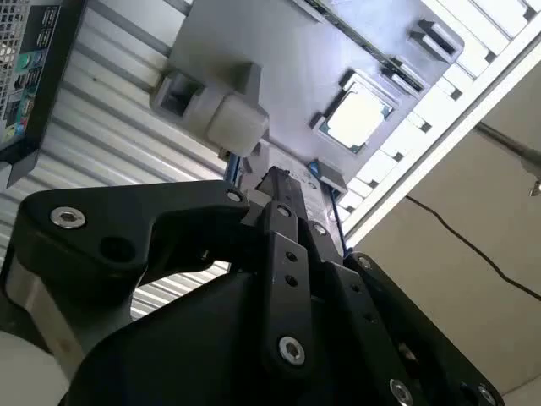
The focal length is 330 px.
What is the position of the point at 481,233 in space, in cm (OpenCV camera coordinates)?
(92.0, 11.8, 144.6)

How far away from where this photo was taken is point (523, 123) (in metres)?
1.19

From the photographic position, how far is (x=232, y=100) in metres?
0.18

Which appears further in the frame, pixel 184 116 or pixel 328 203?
pixel 328 203

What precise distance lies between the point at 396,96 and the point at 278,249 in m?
0.28

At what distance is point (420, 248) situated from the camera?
1489mm

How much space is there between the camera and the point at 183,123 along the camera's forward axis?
1.081 ft

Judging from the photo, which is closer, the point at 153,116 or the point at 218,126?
the point at 218,126

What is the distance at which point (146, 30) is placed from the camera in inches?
11.39

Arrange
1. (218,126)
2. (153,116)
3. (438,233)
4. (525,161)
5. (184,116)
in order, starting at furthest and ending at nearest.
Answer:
(438,233)
(525,161)
(153,116)
(184,116)
(218,126)

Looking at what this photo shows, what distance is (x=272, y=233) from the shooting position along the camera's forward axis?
0.10 metres

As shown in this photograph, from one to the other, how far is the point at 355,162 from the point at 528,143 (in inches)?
49.23

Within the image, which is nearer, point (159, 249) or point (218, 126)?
point (159, 249)

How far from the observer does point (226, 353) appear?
64 mm

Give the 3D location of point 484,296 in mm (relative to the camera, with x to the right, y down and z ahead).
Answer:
(1078, 456, 1667)

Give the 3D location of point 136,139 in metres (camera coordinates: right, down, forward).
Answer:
(-0.139, -0.069, 0.343)

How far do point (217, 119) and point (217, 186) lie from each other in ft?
0.30

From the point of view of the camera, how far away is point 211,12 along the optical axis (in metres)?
0.28

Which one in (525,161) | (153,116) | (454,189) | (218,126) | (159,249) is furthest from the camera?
(454,189)

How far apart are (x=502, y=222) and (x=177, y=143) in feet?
5.04

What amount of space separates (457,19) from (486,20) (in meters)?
0.03

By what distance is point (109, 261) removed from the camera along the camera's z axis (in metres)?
0.07

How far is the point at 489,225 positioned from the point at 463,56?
1.38 m
